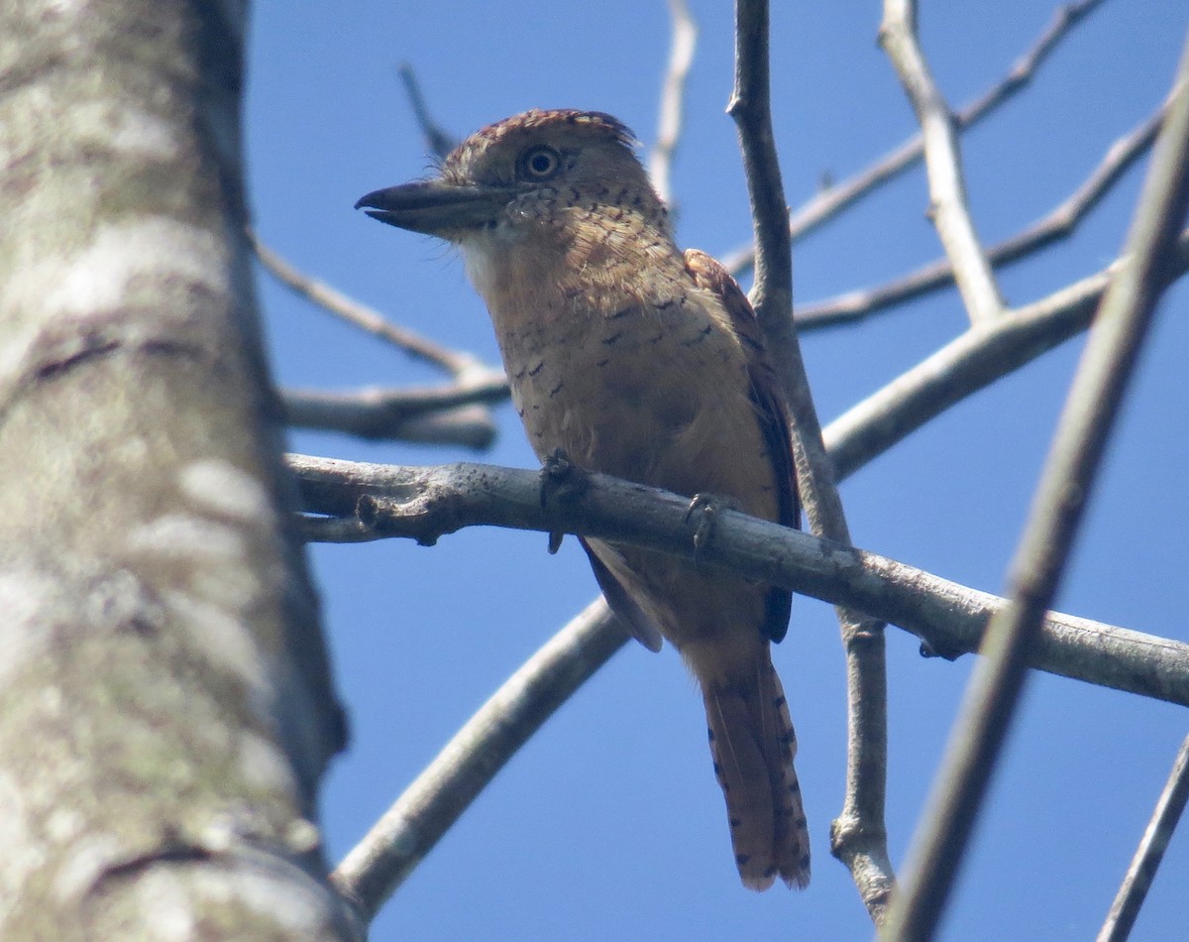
distance camera the bird seen at column 641, row 412
I need it in centimetres. No need to be exact. Answer in JSON. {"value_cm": 44}
